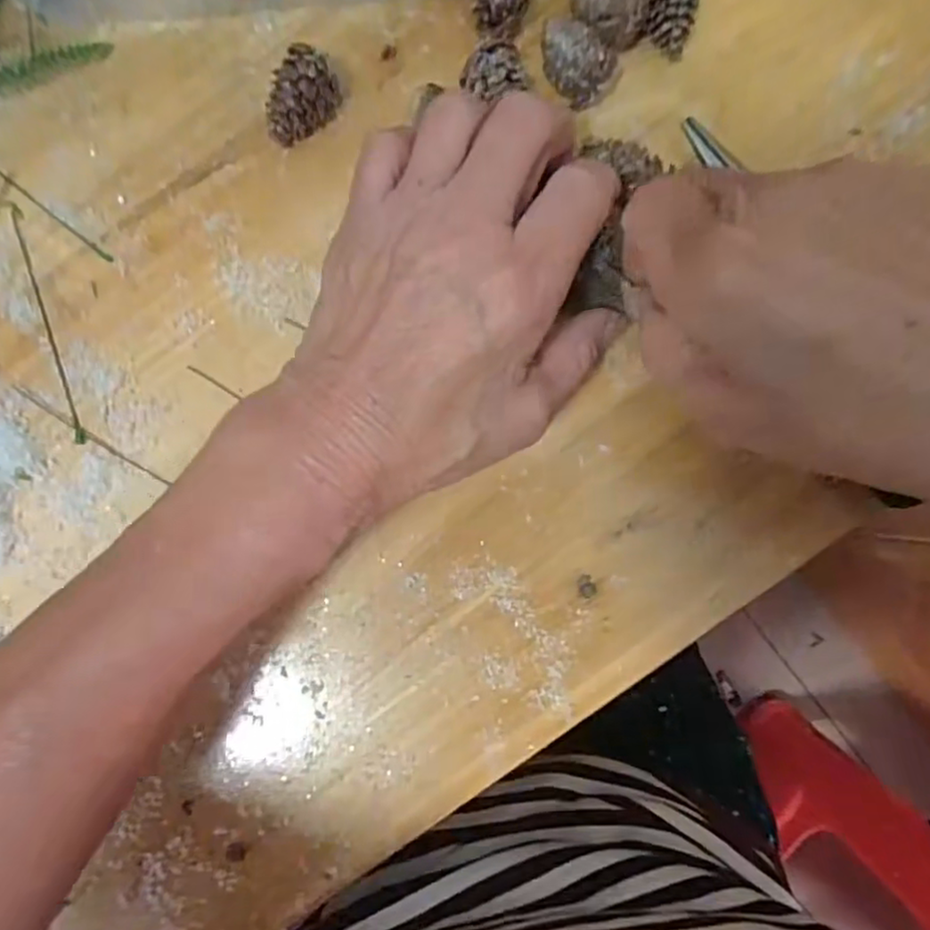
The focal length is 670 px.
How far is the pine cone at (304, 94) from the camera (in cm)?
25.8
